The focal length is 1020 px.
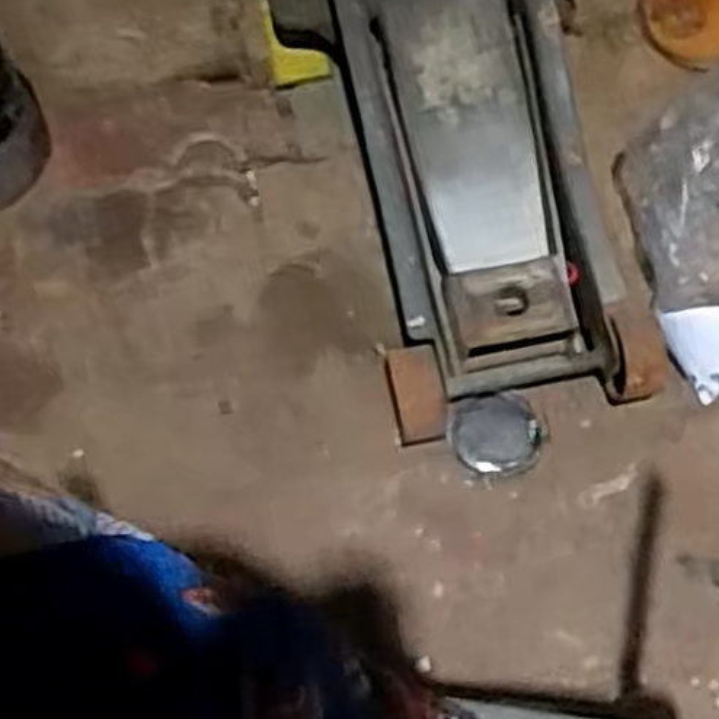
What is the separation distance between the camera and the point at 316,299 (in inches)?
42.38

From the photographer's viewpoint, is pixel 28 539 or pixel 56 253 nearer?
pixel 28 539

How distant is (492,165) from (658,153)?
0.606 feet

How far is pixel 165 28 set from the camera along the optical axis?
1.230m

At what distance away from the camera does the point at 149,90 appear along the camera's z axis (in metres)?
1.199

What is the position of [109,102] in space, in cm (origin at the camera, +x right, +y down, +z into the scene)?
(-26.4, -27.0, 118.8)

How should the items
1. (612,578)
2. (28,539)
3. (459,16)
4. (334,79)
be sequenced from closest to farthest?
(28,539)
(612,578)
(459,16)
(334,79)

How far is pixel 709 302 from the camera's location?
99.6cm

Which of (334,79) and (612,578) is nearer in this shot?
(612,578)

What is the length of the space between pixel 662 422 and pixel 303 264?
0.404 m

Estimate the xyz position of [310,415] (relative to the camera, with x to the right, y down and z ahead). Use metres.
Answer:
(-0.047, 0.057, 1.025)

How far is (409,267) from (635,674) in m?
0.439

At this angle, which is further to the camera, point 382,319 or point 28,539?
point 382,319

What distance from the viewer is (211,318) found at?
1064 mm

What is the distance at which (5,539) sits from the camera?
0.222 metres

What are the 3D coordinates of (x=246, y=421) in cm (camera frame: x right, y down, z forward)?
(-10.9, 6.3, 102.4)

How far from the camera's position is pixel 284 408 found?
102.9cm

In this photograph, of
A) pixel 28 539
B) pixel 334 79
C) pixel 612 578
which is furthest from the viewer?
pixel 334 79

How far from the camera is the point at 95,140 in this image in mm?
1158

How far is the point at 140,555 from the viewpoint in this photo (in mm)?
238

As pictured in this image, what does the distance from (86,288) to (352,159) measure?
31.3 centimetres

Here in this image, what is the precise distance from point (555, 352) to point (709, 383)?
0.160 metres

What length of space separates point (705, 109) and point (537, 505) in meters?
0.446
